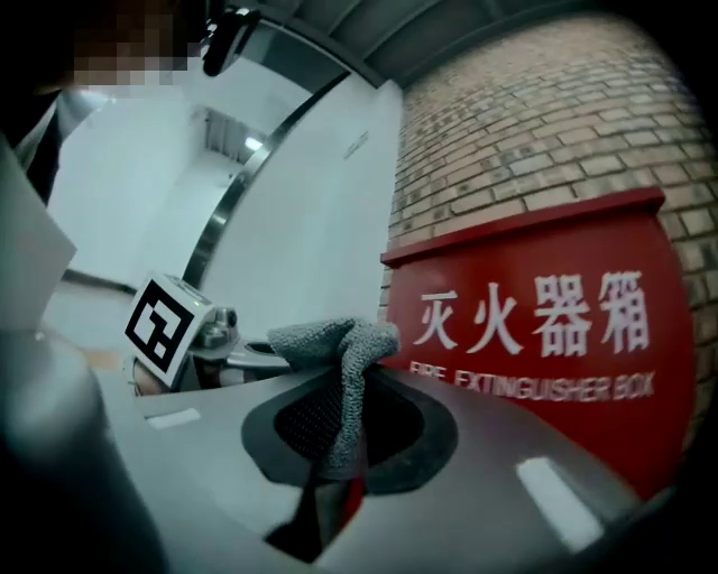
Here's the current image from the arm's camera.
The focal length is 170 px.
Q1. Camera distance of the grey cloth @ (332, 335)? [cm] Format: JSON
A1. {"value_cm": 9.9}

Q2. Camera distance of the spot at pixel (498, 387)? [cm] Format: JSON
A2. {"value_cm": 10.6}

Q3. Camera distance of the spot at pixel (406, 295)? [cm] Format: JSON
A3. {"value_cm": 22.0}

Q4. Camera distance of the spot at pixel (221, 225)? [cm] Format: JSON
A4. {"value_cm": 41.7}

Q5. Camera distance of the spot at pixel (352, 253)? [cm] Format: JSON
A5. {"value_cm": 55.3}

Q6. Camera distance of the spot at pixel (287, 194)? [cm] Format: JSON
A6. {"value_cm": 55.3}

